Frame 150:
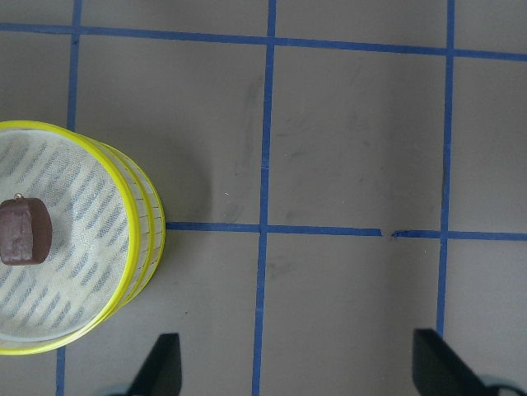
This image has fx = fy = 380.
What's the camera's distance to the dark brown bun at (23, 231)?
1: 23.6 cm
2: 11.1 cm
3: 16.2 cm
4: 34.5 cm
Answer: 4
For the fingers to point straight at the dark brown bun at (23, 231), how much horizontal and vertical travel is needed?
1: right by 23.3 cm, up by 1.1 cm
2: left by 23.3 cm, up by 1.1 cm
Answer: 2
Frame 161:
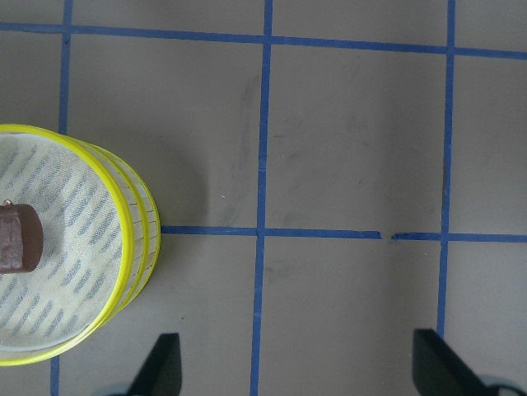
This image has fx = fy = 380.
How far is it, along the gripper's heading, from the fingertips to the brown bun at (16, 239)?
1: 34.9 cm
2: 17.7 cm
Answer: 2
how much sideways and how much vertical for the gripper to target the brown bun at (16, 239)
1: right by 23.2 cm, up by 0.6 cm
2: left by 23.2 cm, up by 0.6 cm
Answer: 2
